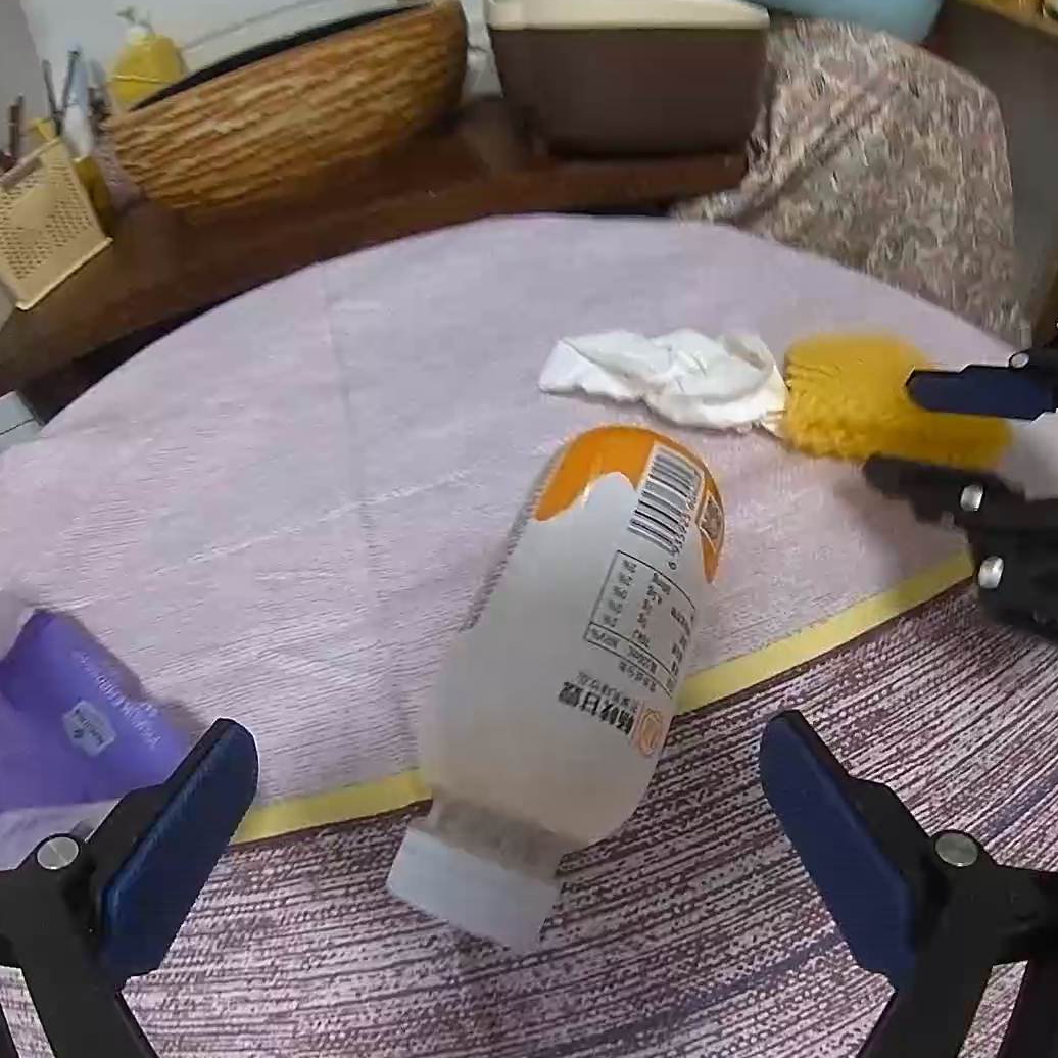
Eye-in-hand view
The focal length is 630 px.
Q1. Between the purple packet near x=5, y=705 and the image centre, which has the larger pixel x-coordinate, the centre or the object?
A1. the centre

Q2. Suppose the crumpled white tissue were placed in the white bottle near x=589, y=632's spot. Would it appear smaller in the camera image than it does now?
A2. no

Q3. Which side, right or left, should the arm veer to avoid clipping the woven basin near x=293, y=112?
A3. right

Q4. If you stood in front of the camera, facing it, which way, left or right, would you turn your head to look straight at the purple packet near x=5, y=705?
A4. right

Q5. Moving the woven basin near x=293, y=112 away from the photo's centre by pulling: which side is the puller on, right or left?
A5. left

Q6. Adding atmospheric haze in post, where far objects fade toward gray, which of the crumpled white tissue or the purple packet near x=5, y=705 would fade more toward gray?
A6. the crumpled white tissue

